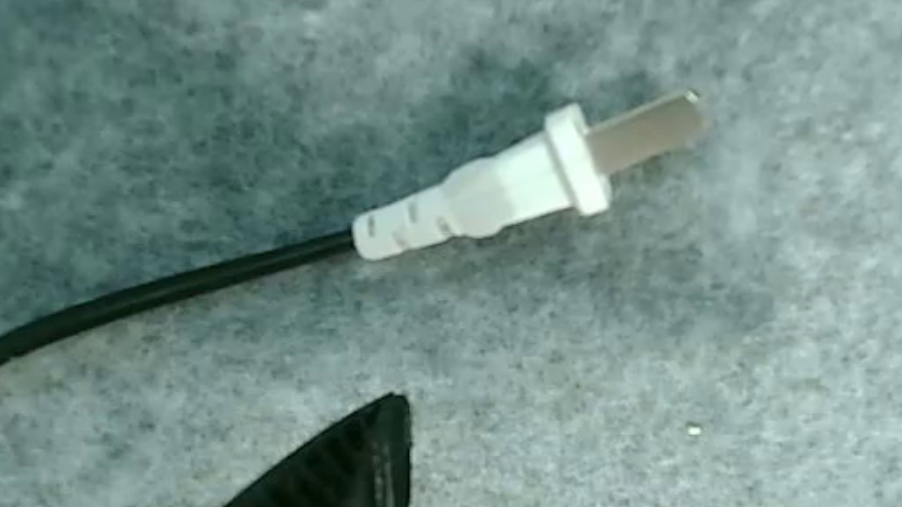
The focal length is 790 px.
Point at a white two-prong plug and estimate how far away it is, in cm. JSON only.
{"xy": [558, 170], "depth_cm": 10.4}
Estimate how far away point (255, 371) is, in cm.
13.6
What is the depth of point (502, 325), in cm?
13.4
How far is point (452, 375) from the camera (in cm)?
13.7
